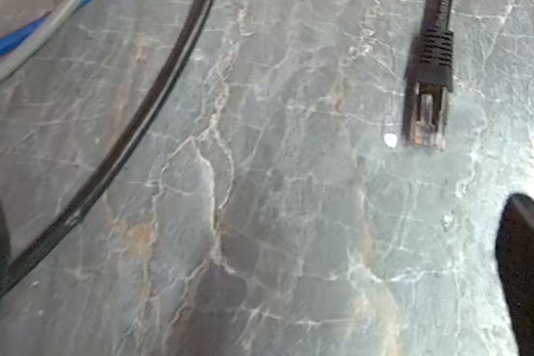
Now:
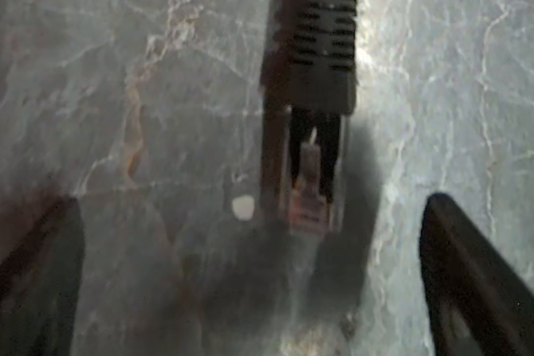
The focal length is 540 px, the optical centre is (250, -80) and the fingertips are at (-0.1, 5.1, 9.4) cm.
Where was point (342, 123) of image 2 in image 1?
[444, 95]
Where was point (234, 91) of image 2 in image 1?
[390, 82]
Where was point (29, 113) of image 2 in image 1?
[293, 68]
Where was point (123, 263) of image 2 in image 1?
[328, 150]
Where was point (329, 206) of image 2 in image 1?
[436, 133]
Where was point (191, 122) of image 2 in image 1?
[367, 91]
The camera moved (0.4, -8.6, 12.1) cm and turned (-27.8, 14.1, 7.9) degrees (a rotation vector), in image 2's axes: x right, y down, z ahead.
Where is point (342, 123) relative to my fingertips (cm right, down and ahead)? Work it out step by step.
Match in image 1: (444, 95)
Lens distortion: small
With the camera's turn undone = (444, 95) rotated by (27.8, -14.1, -7.9) degrees = (301, -194)
Disparity in y = -194 - 123 = -317 px
Pixels from centre = -194 - (-80) = -114 px
Depth = (focal length * move down - pixels from centre * move ahead) / disparity = (540 * (-8.6) - (-114) * 12.1) / (-317) = (-4644 - (-1379.4)) / (-317) = -3264.6 / (-317) = 10.3 cm
Right of the camera ≈ 1.7 cm
Down from the camera ≈ 3.6 cm
From the fingertips = (right, down, depth) - fingertips = (1.7, 3.6, 10.3) - (-0.1, 5.1, 9.4) = (1.8, -1.5, 0.9) cm
Between the fingers? maybe
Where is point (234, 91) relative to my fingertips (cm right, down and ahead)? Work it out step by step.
Match in image 1: (390, 82)
Lens distortion: small
With the camera's turn undone = (390, 82) rotated by (27.8, -14.1, -7.9) degrees = (253, -198)
Disparity in y = -198 - 91 = -289 px
Pixels from centre = -198 - (-80) = -118 px
Depth = (focal length * move down - pixels from centre * move ahead) / disparity = (540 * (-8.6) - (-118) * 12.1) / (-289) = (-4644 - (-1427.8)) / (-289) = -3216.2 / (-289) = 11.1 cm
Right of the camera ≈ -0.3 cm
Down from the camera ≈ 3.3 cm
From the fingertips = (right, down, depth) - fingertips = (-0.3, 3.3, 11.1) - (-0.1, 5.1, 9.4) = (-0.2, -1.8, 1.7) cm
Between the fingers? no
